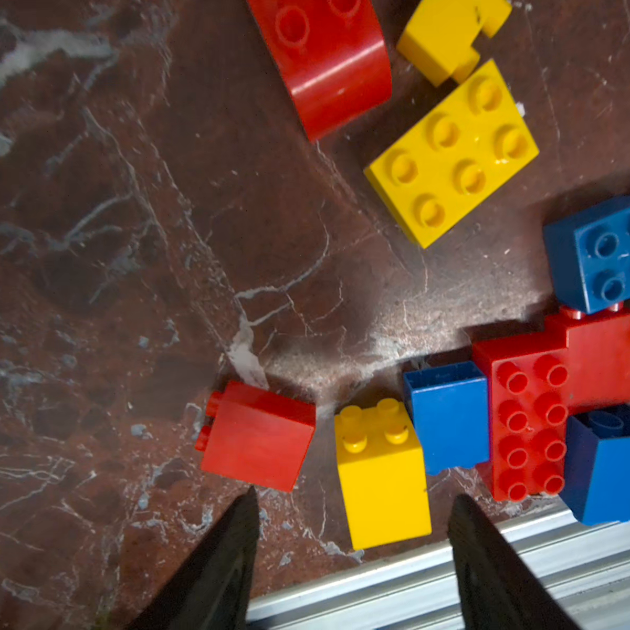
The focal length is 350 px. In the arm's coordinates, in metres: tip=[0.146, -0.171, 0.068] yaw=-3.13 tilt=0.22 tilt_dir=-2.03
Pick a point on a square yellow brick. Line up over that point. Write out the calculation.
Square yellow brick: at (380, 474)
Where the gripper would land: (335, 396)
Offset right in the picture ≈ 0.015 m
Offset up in the picture ≈ -0.014 m
Picture right, in the arm's axes = (cos(yaw), sin(yaw)) = (cos(-3.13), sin(-3.13)) = (-1.000, -0.012)
Picture up, in the arm's axes = (-sin(yaw), cos(yaw)) = (0.012, -1.000)
Move = offset right * picture right + offset up * picture up = 0.015 * (-1.000, -0.012) + (-0.014) * (0.012, -1.000) = (-0.015, 0.014) m
Target = tip + move = (0.146, -0.171) + (-0.015, 0.014) = (0.131, -0.157) m
Distance to move = sqrt((-0.015)^2 + 0.014^2) = 0.021 m
Already lined up (within 0.02 m)? 0.021 >= 0.02, so no
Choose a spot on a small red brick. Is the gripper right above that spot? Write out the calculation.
Small red brick: at (257, 436)
Where the gripper would land: (335, 396)
Offset right in the picture ≈ -0.032 m
Offset up in the picture ≈ -0.007 m
Picture right, in the arm's axes = (cos(yaw), sin(yaw)) = (cos(-3.13), sin(-3.13)) = (-1.000, -0.012)
Picture up, in the arm's axes = (-sin(yaw), cos(yaw)) = (0.012, -1.000)
Move = offset right * picture right + offset up * picture up = -0.032 * (-1.000, -0.012) + (-0.007) * (0.012, -1.000) = (0.032, 0.007) m
Target = tip + move = (0.146, -0.171) + (0.032, 0.007) = (0.178, -0.164) m
Distance to move = sqrt(0.032^2 + 0.007^2) = 0.033 m
Lined up (within 0.02 m)? 0.033 >= 0.02, so no
